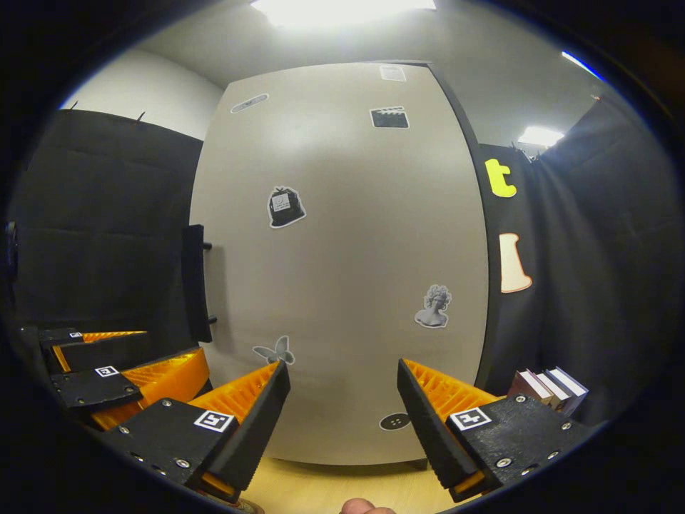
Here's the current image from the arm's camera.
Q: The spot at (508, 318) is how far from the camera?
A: 27.2 in.
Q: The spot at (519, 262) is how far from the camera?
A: 29.8 in.
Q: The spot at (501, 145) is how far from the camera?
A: 40.4 in.
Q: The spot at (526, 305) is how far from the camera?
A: 26.8 in.
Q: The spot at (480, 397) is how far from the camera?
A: 3.0 in.
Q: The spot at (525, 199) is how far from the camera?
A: 33.3 in.
